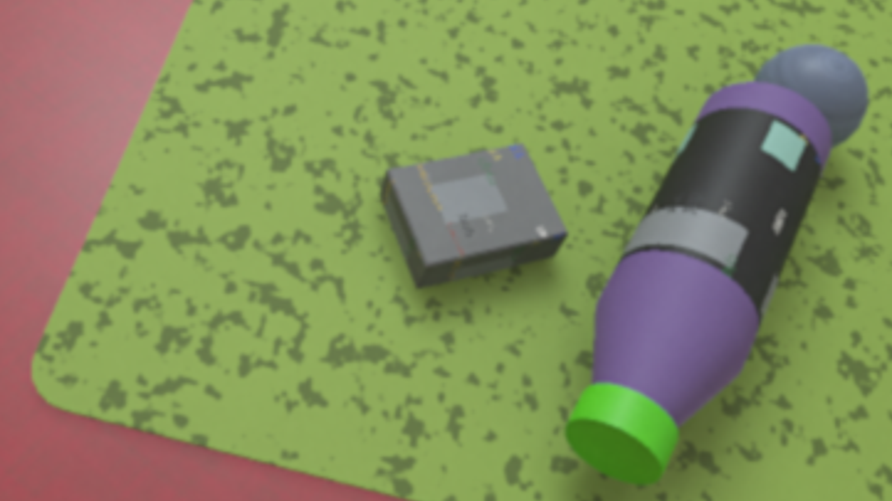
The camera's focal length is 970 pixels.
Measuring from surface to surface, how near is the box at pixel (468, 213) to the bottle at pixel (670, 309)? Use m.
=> 0.019 meters
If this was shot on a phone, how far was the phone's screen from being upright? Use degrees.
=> 57 deg
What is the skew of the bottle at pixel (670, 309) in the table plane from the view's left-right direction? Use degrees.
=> 61 deg
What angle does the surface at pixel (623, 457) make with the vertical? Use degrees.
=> 0 deg
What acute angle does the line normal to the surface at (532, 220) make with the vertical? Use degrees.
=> 0 deg
